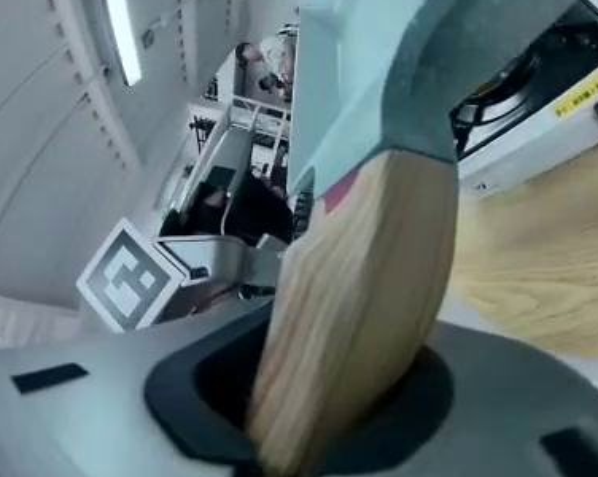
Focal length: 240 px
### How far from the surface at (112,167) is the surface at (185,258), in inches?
131.0 inches

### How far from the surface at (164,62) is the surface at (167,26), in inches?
21.0 inches

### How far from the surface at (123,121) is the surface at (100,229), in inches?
55.3 inches

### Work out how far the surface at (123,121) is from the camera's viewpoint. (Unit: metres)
2.299 metres

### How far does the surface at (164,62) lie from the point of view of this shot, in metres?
2.562 metres

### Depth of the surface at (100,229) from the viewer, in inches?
103.2 inches

